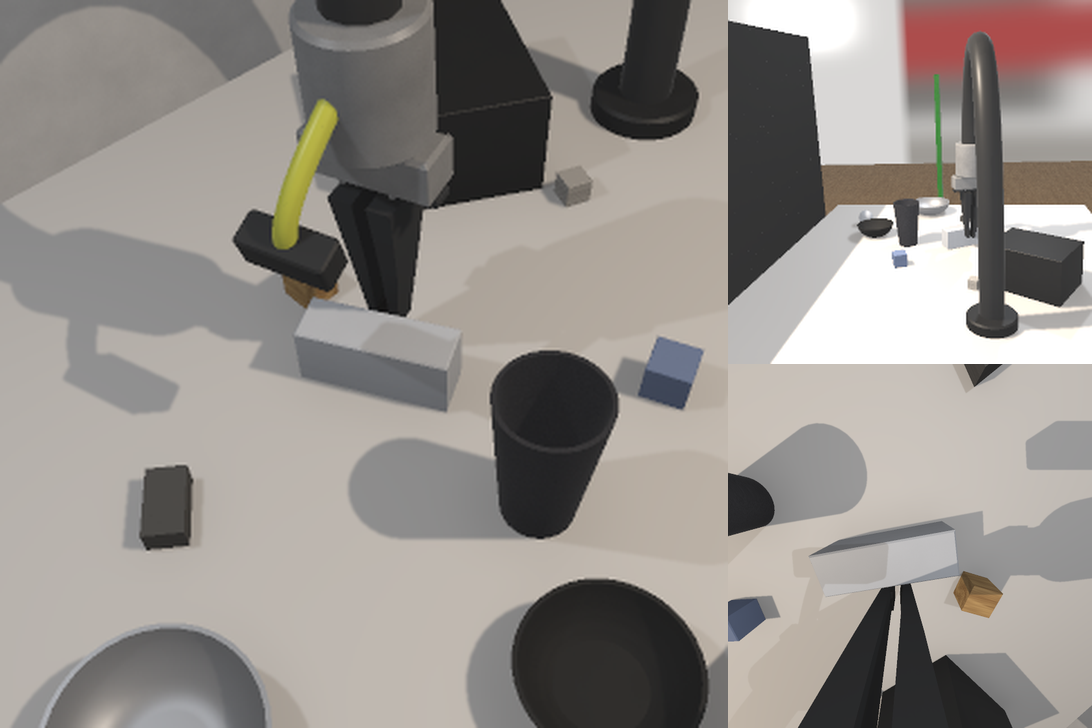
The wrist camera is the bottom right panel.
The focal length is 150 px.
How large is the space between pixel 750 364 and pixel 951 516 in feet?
0.654

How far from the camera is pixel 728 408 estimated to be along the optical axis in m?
0.120

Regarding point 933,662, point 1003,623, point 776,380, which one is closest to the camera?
point 776,380

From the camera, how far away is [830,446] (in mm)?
127

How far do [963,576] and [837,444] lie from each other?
0.174 meters

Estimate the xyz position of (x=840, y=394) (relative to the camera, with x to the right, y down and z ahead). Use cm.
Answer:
(-5.5, -12.1, 11.7)

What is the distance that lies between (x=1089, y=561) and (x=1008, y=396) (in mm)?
182

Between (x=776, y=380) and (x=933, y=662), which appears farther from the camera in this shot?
(x=933, y=662)

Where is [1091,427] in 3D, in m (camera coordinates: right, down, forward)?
(0.151, -0.099, 0.122)

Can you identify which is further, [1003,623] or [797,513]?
[1003,623]

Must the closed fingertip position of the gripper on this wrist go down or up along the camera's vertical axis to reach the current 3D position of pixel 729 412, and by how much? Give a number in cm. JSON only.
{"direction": "up", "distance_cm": 15.0}

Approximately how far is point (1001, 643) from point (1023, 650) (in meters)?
0.033

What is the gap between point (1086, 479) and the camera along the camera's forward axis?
0.133 metres

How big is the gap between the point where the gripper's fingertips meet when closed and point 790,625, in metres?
0.162

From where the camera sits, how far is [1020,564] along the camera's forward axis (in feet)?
0.519

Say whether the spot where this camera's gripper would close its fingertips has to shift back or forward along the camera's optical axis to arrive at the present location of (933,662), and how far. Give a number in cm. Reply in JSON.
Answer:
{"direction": "forward", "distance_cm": 6.8}

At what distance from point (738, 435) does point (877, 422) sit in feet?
0.397

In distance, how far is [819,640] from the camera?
0.631ft

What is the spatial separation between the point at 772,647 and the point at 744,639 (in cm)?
3.6

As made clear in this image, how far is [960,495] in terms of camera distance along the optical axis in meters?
0.138

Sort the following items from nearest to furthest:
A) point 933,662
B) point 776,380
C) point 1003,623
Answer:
1. point 776,380
2. point 1003,623
3. point 933,662

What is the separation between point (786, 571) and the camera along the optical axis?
0.535 feet

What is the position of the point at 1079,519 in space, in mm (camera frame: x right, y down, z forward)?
(167, -26, 144)

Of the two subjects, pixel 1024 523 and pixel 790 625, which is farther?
pixel 790 625

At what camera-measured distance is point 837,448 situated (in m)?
0.128

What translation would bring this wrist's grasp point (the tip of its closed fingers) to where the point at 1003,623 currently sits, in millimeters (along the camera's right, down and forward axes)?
(127, 58, 47)

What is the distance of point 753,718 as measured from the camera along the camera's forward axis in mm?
244
